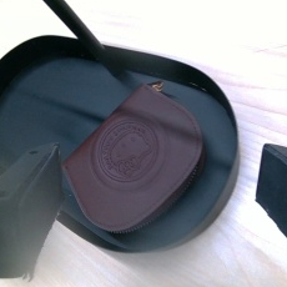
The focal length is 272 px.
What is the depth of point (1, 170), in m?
0.279
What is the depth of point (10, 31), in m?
0.387
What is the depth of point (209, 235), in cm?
18.5
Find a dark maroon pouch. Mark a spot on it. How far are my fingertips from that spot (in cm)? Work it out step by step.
Where the fingertips would meet: at (157, 157), depth: about 11.2 cm
Dark maroon pouch: at (136, 171), depth: about 19.1 cm
Ahead = object depth - fingertip depth = 19.1 - 11.2 = 7.9 cm
Right of the fingertips: about -0.8 cm
Down from the fingertips: about 1.4 cm
Total distance = sqrt(ahead^2 + right^2 + down^2) = sqrt(7.9^2 + (-0.8)^2 + 1.4^2) = 8.1 cm
